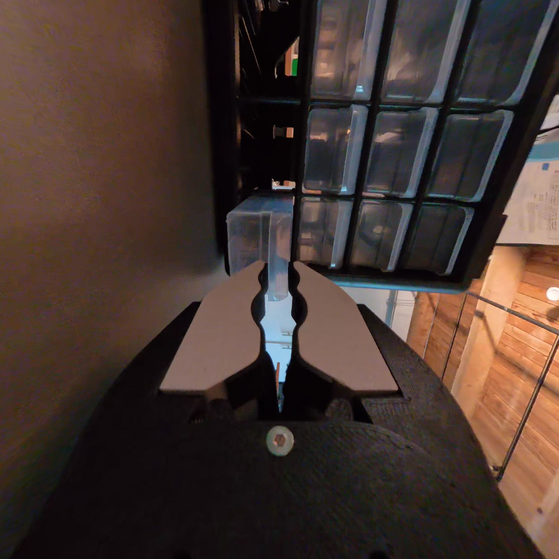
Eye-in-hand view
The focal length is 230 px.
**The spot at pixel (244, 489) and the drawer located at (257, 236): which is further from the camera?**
drawer located at (257, 236)

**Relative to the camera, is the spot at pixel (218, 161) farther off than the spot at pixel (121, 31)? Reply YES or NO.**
YES

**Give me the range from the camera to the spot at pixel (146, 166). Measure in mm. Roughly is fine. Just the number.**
92

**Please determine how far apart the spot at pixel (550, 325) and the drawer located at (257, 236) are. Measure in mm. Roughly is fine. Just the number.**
3581

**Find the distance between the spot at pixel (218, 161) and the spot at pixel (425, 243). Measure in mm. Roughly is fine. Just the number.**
176

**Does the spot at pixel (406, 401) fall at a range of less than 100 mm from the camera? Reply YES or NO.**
YES

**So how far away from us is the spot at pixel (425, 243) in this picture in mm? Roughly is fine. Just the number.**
194

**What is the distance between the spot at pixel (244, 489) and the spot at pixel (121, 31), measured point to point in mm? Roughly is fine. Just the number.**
130

